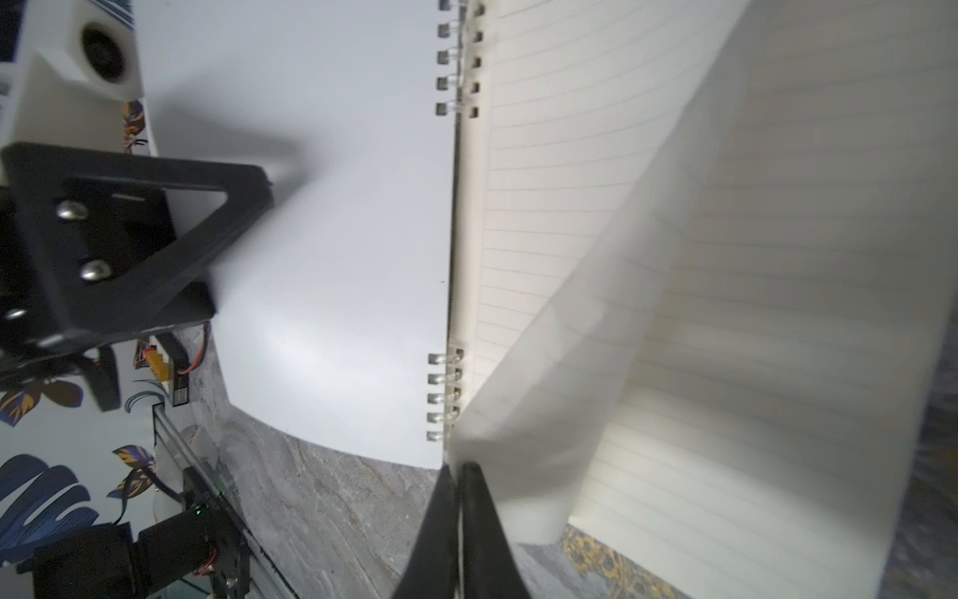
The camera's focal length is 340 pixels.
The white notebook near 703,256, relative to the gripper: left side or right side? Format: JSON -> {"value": "right"}
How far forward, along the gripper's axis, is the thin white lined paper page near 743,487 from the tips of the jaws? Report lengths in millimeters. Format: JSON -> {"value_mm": 8}
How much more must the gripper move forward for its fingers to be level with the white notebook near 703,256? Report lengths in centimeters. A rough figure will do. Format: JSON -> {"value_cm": 4}
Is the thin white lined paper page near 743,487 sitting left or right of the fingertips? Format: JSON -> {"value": "right"}
